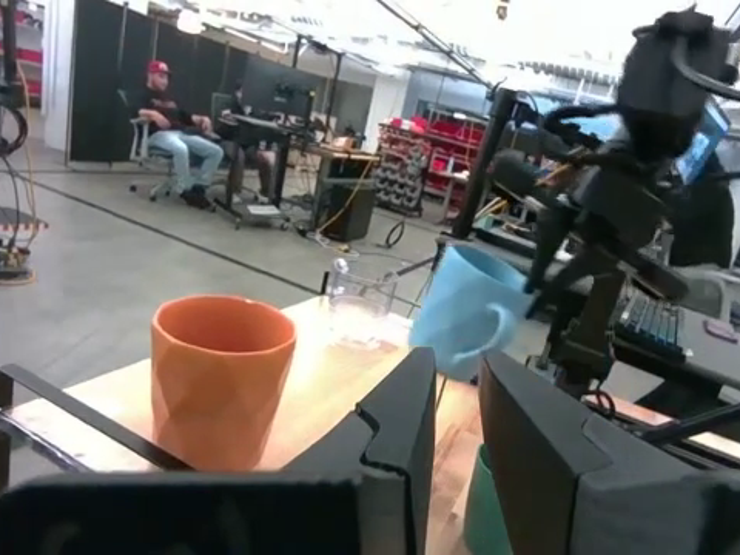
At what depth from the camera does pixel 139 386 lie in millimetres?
397

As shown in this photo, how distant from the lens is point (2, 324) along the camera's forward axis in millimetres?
2399

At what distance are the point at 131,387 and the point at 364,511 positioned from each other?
40.6cm

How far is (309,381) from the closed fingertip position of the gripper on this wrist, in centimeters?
34.6

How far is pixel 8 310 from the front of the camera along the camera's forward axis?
8.288 feet

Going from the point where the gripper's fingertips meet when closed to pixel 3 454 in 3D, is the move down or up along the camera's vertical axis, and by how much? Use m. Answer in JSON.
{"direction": "down", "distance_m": 0.100}

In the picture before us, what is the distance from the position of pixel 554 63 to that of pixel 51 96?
4651mm

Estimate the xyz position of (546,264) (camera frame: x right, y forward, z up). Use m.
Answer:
(0.142, 0.391, 0.011)

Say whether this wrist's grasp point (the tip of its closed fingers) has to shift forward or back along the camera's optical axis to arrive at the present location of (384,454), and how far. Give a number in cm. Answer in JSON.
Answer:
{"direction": "back", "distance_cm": 4.6}

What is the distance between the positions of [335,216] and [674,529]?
458.8 centimetres

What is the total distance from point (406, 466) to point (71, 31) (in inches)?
217.07

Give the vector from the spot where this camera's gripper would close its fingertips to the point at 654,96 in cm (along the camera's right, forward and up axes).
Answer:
(16.8, 20.5, 14.0)

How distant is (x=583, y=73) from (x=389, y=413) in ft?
17.716

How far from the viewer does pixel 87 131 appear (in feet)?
15.664

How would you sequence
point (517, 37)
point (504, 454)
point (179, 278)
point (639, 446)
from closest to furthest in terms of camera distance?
point (639, 446)
point (504, 454)
point (179, 278)
point (517, 37)

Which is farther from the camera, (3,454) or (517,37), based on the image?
(517,37)

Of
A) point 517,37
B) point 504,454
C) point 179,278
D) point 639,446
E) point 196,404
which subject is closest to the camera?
point 639,446

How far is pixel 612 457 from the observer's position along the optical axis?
0.191ft

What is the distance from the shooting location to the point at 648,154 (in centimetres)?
34.8

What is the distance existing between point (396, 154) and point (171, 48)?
7.685 feet

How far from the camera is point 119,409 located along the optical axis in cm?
36.8

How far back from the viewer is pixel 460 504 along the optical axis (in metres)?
0.526

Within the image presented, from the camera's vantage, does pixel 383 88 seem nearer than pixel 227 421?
No

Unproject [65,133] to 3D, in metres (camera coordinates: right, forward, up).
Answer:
(-2.692, 4.667, 1.282)

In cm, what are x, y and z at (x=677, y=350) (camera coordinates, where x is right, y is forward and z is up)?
(80.5, 123.3, -19.2)

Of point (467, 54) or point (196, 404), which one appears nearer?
point (196, 404)

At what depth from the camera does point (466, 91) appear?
197.21 inches
